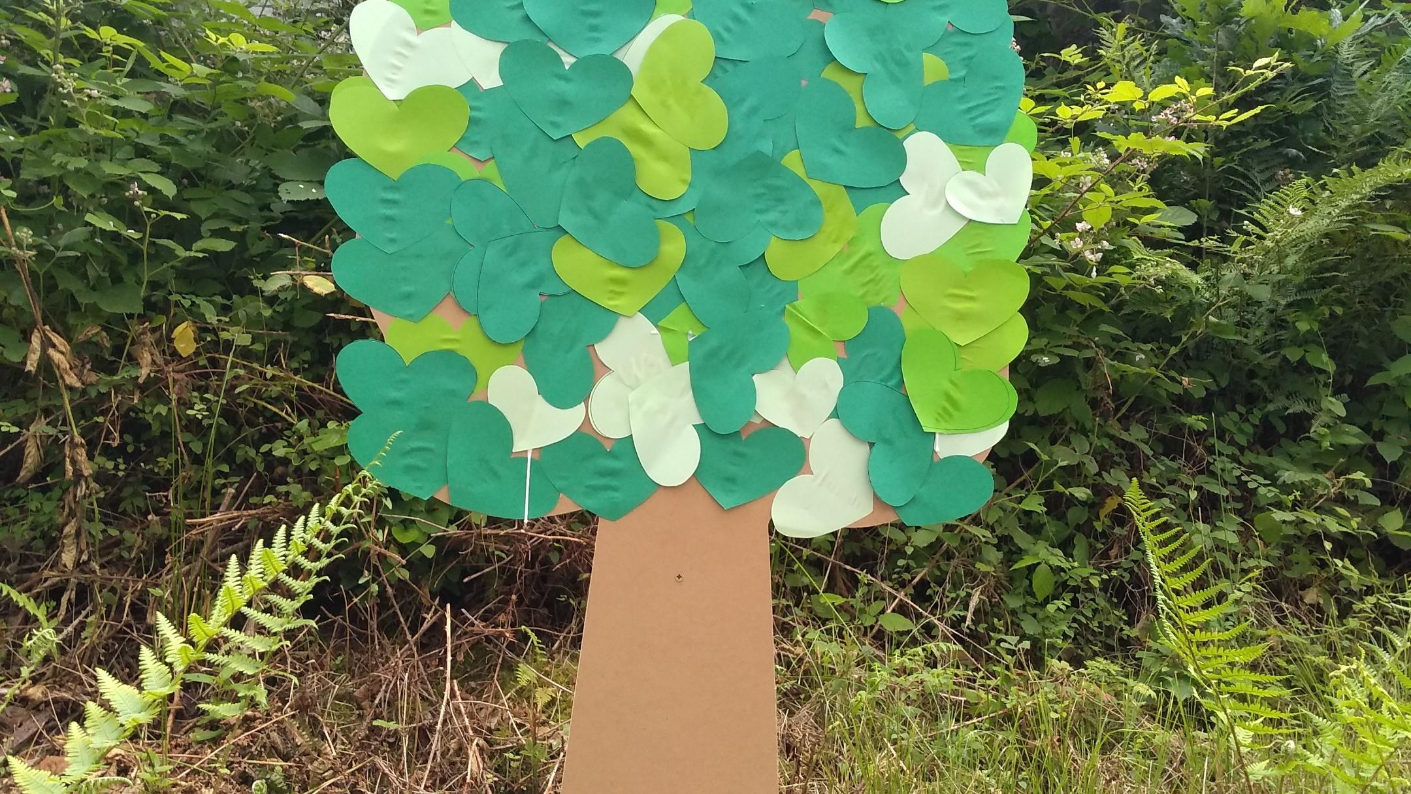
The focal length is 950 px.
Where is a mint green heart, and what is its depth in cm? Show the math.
Pixel: (397, 123)
Edges: (329, 120), (466, 126)
Size in the image = √((466 - 329)² + (126 - 120)²) = 137 px
True size ≈ 14.4 cm
Depth = focal length × true size / size in the image = 950 × 14.4 / 137 = 99.9 cm
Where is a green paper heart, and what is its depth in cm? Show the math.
Pixel: (404, 412)
Edges: (390, 346), (418, 498)
Size in the image = √((418 - 390)² + (498 - 346)²) = 155 px
True size ≈ 16.4 cm
Depth = focal length × true size / size in the image = 950 × 16.4 / 155 = 100.5 cm
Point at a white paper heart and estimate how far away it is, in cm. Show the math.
Pixel: (923, 199)
Edges: (910, 257), (936, 136)
Size in the image = √((936 - 910)² + (257 - 136)²) = 124 px
True size ≈ 14.3 cm
Depth = focal length × true size / size in the image = 950 × 14.3 / 124 = 109.6 cm
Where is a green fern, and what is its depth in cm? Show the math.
Pixel: (1208, 633)
Edges: (1132, 481), (1265, 740)
Size in the image = √((1265 - 1132)² + (740 - 481)²) = 291 px
True size ≈ 31.2 cm
Depth = focal length × true size / size in the image = 950 × 31.2 / 291 = 101.9 cm
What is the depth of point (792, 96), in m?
1.08
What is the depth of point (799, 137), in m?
1.08
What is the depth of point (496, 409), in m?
1.03
